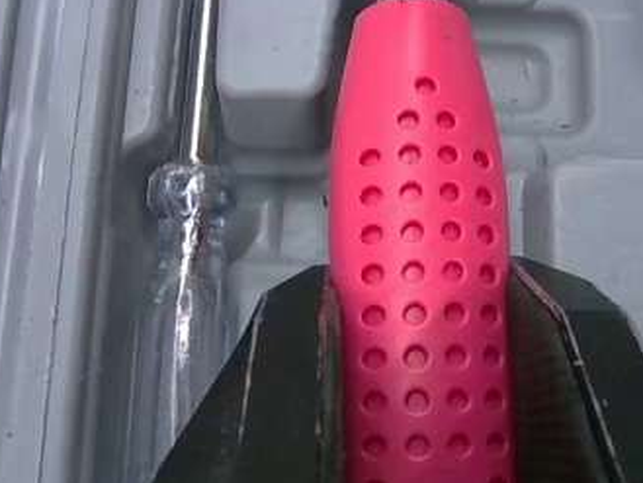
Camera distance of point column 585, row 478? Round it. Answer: 6 cm
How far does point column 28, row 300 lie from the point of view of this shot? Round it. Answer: 10 cm
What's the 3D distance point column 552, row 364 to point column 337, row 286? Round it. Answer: 3 cm
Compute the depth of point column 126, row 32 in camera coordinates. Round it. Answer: 11 cm
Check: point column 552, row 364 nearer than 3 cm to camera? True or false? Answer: false
